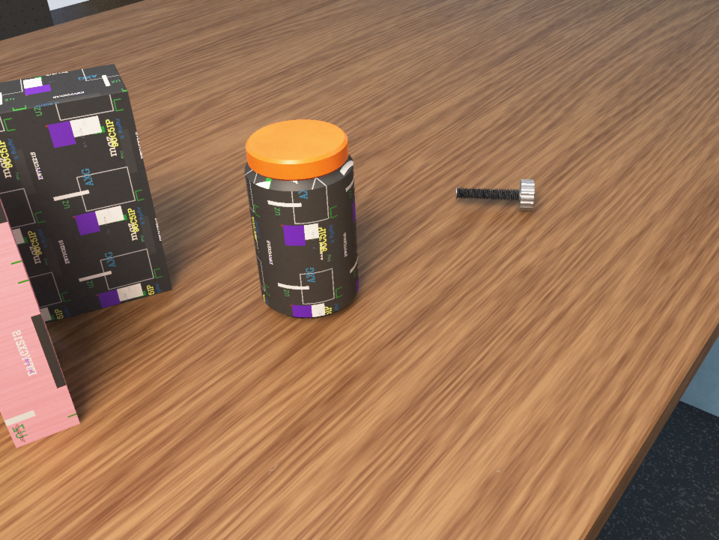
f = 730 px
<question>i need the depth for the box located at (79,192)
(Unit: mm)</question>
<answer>508 mm</answer>
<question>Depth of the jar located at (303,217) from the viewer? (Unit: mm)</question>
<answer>487 mm</answer>
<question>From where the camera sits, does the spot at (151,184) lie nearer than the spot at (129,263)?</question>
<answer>no</answer>
